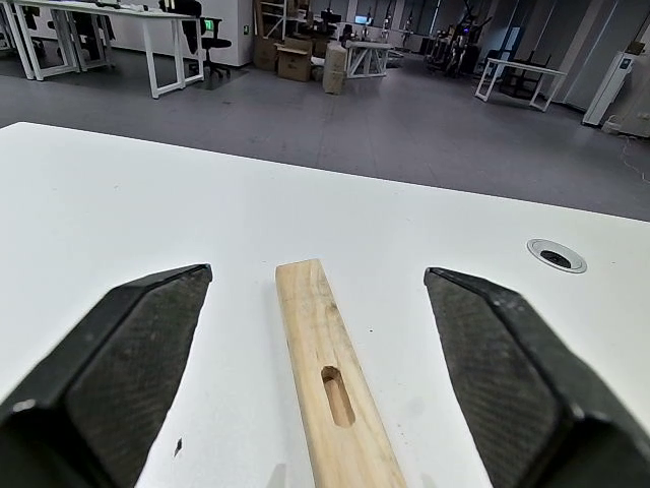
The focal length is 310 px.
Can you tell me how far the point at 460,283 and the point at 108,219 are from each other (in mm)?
307

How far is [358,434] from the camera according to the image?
143 mm

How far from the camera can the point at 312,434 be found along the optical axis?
0.143 metres

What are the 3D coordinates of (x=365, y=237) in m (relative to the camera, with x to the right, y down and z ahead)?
(0.039, -0.024, 0.314)

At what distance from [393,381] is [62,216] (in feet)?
1.012

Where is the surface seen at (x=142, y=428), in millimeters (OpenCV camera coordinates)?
(-38, 35, 64)

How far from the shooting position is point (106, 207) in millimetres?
291

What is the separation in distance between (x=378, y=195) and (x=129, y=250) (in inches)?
10.89

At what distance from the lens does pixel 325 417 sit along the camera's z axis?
0.484 ft

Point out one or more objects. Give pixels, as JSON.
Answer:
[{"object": "cable grommet", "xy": [556, 255]}, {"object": "black office chair", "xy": [209, 40]}]

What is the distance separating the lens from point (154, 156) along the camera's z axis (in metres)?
0.388

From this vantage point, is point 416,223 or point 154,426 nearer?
point 154,426

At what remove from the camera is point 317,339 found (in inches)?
7.09

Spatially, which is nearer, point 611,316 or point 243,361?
point 243,361

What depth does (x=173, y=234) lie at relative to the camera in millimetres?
274

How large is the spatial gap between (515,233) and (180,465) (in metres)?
0.389

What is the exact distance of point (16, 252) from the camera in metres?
0.230

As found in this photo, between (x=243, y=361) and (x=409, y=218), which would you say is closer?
(x=243, y=361)
